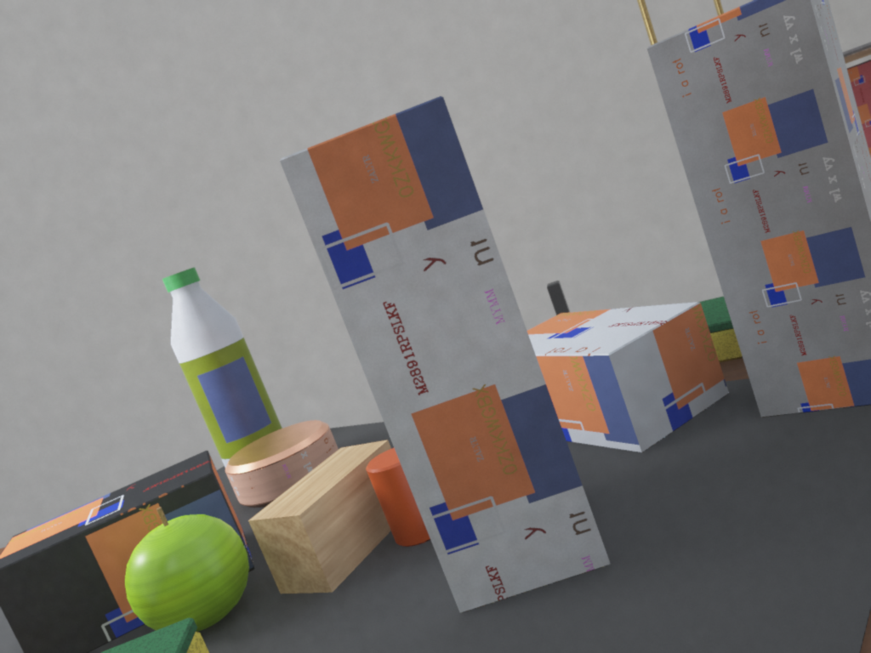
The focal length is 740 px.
Is the spot at (x=563, y=328) out past 21 cm from the camera? Yes or no? yes
I need to know which of the box at (x=629, y=372) and the can at (x=278, y=462) is farther from the camera. the can
Work out how far the bottle at (x=218, y=367) is from the camera's viewpoint. 65.4 cm
What's the depth to the spot at (x=389, y=67)? 336.9 cm
Estimate depth: the spot at (x=495, y=326). 29.2 cm
What's the distance to the spot at (x=788, y=139) from the camera position? 34.0 cm
Between the spot at (x=183, y=521) and the spot at (x=442, y=448), which is further from where the shot was taken? the spot at (x=183, y=521)
the depth at the spot at (x=5, y=563)? 40.5 cm
